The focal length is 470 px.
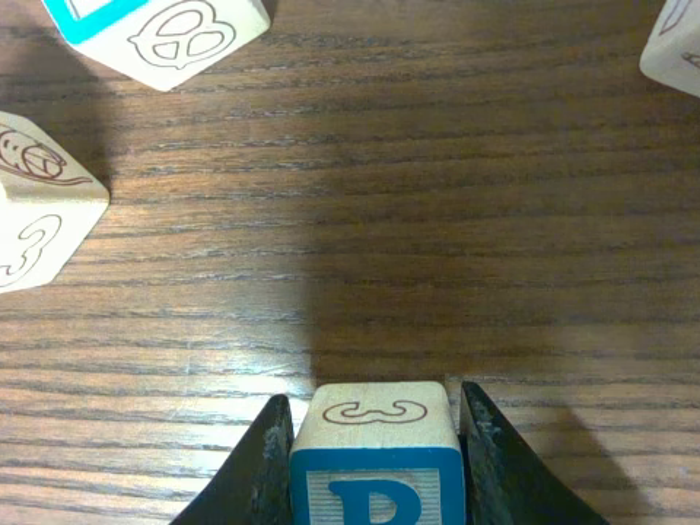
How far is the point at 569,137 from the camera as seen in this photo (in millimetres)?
99

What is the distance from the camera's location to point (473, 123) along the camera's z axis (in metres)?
0.10

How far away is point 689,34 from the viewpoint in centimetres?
7.8

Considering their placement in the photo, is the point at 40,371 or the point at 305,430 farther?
the point at 40,371

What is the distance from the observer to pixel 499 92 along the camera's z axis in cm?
9.9

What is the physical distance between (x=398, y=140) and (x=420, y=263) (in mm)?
27

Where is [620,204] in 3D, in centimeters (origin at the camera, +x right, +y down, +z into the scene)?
(5.8, -1.2, 9.9)

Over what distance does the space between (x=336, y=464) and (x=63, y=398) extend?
0.08m

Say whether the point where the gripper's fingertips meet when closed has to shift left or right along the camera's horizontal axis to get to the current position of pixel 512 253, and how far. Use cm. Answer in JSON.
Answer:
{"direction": "right", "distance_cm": 3.3}

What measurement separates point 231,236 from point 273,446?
0.05 metres

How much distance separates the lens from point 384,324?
0.354 feet

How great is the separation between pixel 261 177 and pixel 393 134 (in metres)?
0.03

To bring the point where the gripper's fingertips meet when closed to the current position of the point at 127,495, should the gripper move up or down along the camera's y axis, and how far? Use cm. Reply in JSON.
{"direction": "down", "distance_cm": 2.5}

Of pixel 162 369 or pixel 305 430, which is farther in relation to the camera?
pixel 162 369

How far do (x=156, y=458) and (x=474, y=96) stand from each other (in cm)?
11.4

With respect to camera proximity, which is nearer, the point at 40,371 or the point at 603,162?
the point at 603,162

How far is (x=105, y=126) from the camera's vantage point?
0.11 metres

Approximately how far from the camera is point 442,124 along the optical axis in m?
0.10

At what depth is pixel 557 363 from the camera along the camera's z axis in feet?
0.34

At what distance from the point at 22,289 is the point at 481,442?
11.3cm

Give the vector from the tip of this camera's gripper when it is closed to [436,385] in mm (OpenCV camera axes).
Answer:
(17, -7, 8)

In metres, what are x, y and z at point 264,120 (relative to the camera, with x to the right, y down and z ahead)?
(-0.019, -0.032, 0.106)

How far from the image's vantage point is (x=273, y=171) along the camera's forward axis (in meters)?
0.11

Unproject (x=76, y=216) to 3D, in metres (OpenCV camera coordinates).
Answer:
(-0.060, -0.010, 0.105)

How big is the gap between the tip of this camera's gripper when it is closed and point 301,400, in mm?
22
